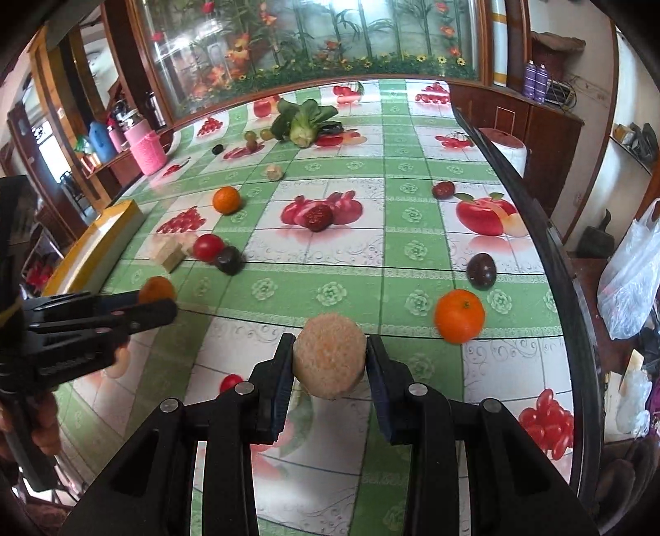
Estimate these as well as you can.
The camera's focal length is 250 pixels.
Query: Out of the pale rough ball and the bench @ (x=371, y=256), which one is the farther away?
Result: the bench
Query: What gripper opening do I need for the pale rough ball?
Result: 1.2 inches
